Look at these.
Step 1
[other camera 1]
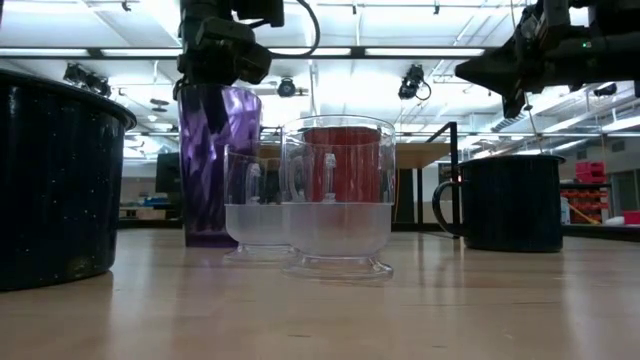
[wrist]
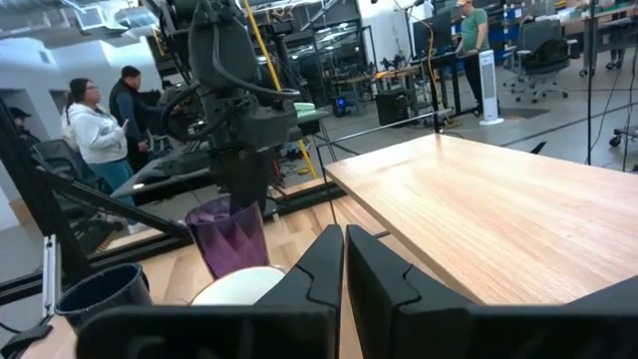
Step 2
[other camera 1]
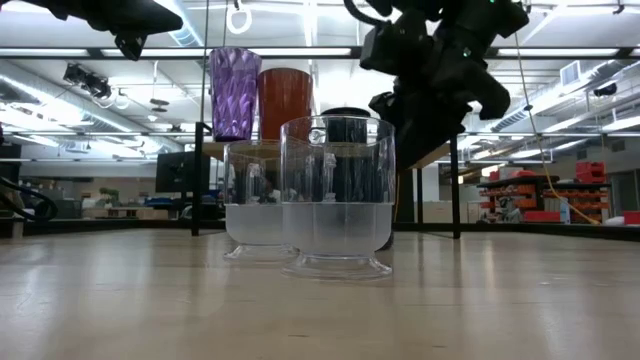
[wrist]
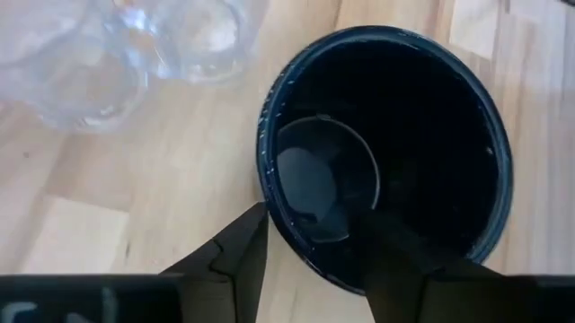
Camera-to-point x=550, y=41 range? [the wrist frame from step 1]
365.0 centimetres.

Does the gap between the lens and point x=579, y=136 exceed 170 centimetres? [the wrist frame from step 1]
Yes.

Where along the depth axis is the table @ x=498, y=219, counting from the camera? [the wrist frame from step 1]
24.2 centimetres.

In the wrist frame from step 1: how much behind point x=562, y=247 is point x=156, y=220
46.3 centimetres.

